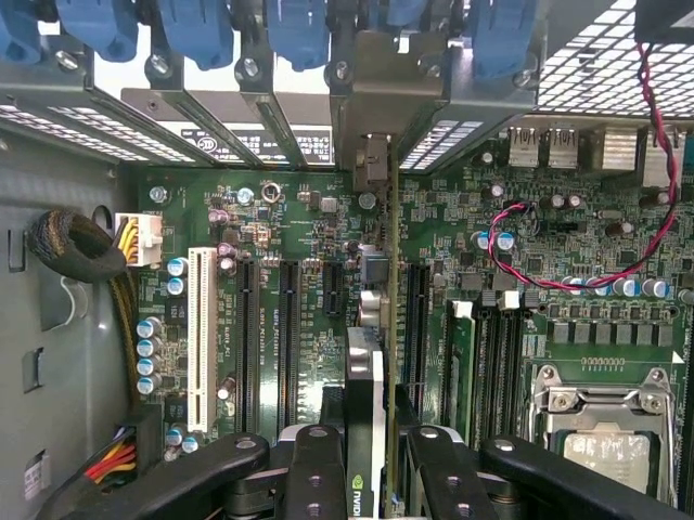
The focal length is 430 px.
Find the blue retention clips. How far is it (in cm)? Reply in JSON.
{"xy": [292, 27], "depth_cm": 8.4}
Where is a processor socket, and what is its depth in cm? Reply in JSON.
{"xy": [603, 418], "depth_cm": 21.0}
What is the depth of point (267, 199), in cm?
20.7
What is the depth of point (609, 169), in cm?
18.0
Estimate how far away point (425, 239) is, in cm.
20.9
